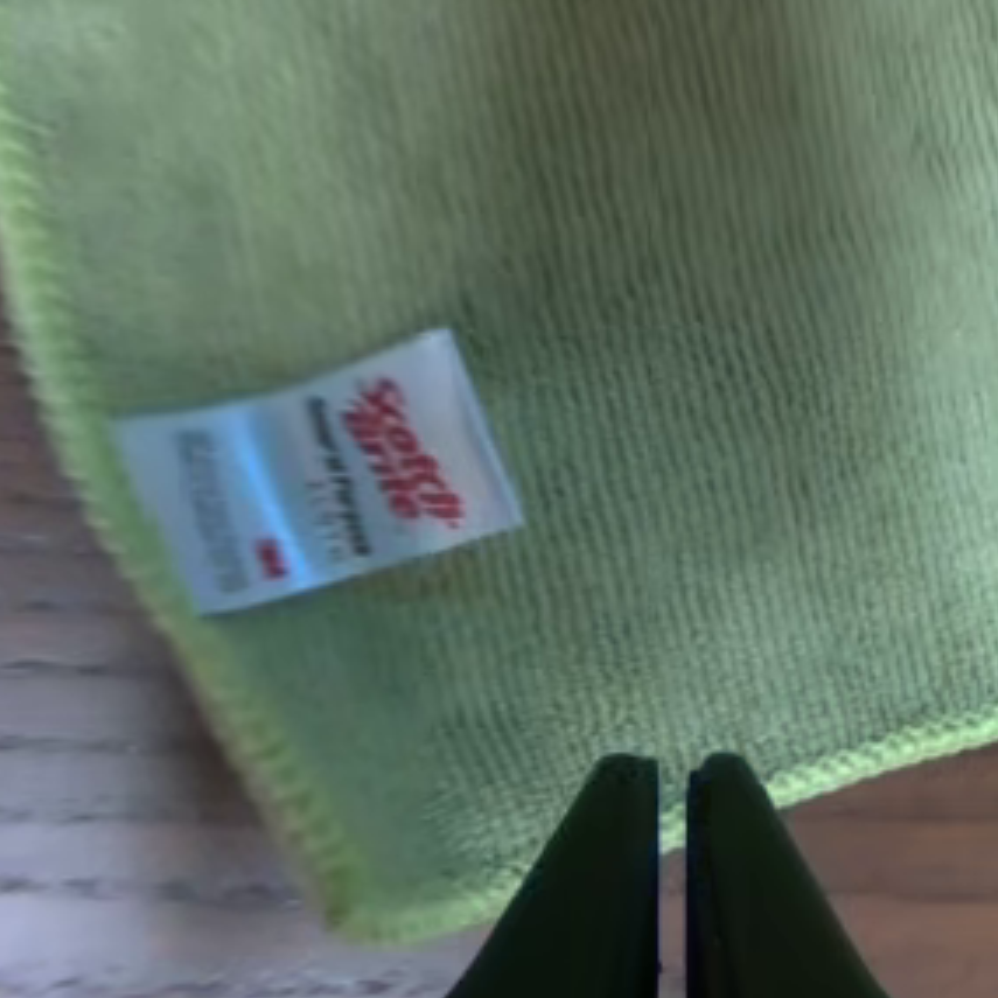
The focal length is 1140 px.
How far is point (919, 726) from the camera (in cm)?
13.4
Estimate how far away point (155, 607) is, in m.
0.107
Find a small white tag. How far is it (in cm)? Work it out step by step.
Location: (316, 481)
Opposite edges: (155, 522), (485, 428)
Span in the image = sqrt((485 - 155)^2 + (522 - 428)^2) = 343 px
True span: about 3.3 cm
Depth = focal length * true span / span in the image = 1140 * 3.3 / 343 = 11.0 cm
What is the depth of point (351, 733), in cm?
11.4
